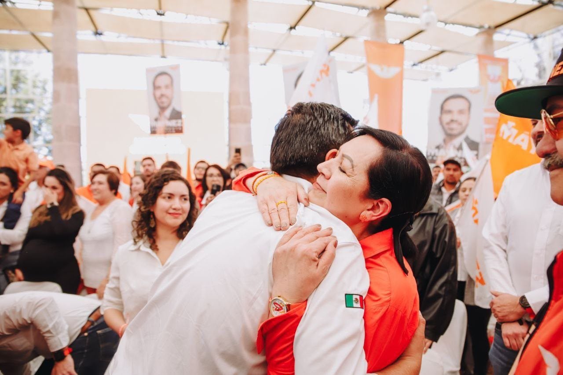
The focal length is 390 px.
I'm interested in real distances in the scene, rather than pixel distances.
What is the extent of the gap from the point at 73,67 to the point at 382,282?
9.49 m

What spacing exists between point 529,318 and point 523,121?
187cm

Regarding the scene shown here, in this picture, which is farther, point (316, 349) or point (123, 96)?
point (123, 96)

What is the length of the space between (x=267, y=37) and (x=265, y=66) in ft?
7.99

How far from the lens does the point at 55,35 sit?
8.48 metres

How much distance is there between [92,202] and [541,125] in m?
5.16

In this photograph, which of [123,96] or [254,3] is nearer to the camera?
[254,3]

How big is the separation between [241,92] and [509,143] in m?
7.05

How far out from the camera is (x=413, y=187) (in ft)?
3.73

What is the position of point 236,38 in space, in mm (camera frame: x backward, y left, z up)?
(-9398, 1083, 3572)

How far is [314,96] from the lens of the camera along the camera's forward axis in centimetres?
370

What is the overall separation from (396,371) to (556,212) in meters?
1.60

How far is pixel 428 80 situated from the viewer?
57.7 feet

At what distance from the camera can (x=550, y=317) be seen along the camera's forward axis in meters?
1.13

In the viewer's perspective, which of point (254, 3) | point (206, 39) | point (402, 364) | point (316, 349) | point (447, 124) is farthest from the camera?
point (206, 39)

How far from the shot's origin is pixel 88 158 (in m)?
14.6

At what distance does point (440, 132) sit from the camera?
710cm

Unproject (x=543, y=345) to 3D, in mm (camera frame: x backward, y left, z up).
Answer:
(-1063, -712, -429)

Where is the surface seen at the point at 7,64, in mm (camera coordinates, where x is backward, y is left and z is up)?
(-13570, 9498, 4257)

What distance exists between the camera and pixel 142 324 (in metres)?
1.10

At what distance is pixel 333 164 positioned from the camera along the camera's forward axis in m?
1.15

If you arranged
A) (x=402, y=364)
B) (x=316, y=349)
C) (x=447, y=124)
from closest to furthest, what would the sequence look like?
1. (x=316, y=349)
2. (x=402, y=364)
3. (x=447, y=124)

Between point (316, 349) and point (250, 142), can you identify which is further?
point (250, 142)
